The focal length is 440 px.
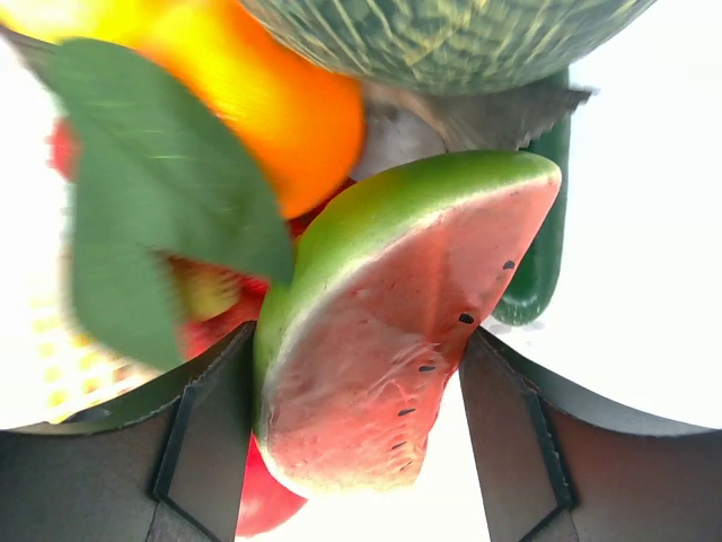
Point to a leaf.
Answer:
(158, 226)

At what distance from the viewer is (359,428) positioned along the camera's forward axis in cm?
13.3

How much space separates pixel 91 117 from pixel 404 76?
0.087m

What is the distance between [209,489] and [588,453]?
0.246ft

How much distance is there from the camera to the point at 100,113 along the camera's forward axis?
4.62 inches

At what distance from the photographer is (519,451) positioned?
90mm

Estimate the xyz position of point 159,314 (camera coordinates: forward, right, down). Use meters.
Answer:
(0.132, -0.062, 0.012)

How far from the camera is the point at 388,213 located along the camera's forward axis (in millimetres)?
100

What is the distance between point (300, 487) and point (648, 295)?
0.162m

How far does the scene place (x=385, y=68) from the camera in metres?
0.088

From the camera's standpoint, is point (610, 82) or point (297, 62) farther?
point (610, 82)

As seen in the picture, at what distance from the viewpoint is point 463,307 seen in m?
0.119

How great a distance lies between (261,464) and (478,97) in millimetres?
166

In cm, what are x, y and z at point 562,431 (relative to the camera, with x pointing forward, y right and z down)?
(7.0, 3.2, 2.5)

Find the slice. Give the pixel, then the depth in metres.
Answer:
[384, 373], 0.122 metres

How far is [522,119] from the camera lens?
155 millimetres

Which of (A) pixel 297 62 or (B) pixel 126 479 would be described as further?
(A) pixel 297 62

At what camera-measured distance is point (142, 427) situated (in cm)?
6.7
